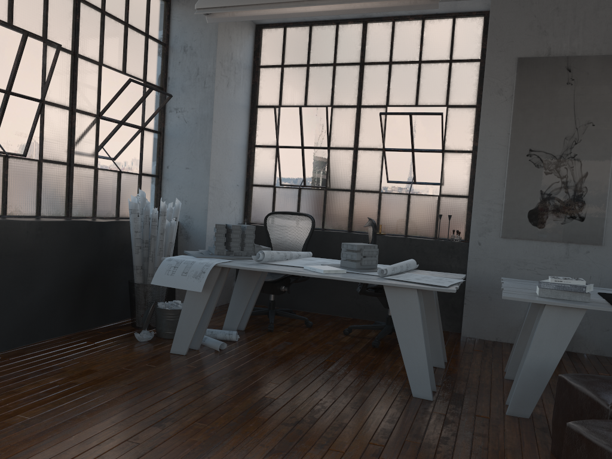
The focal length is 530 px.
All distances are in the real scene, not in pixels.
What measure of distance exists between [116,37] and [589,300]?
14.3ft

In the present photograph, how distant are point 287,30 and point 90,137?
2.58 metres

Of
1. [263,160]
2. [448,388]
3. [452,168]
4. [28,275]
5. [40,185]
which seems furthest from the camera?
[263,160]

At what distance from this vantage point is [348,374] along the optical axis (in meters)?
3.64

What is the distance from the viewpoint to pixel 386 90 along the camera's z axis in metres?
5.57

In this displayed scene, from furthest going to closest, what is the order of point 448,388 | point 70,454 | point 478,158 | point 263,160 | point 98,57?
1. point 263,160
2. point 478,158
3. point 98,57
4. point 448,388
5. point 70,454

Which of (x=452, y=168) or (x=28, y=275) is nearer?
(x=28, y=275)

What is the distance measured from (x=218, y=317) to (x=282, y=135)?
216 cm

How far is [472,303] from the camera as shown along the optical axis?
16.6 feet

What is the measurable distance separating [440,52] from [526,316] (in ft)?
9.70

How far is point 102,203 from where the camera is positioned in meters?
4.80

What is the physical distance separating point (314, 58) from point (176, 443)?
15.0ft

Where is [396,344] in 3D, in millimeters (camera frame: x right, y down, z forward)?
(785, 870, 4595)

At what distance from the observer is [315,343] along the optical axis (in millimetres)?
4426

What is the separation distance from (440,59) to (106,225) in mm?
3609

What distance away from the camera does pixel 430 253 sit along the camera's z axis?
533 cm

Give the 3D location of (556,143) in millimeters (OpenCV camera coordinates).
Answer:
(2238, -905, 4741)

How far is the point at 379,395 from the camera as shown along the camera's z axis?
3.26 m

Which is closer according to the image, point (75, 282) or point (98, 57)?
point (75, 282)

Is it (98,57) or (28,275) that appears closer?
(28,275)

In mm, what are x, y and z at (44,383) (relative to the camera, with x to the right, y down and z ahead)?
(-1517, 807, 3073)

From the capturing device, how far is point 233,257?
13.3 ft

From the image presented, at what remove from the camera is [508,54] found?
4.86m
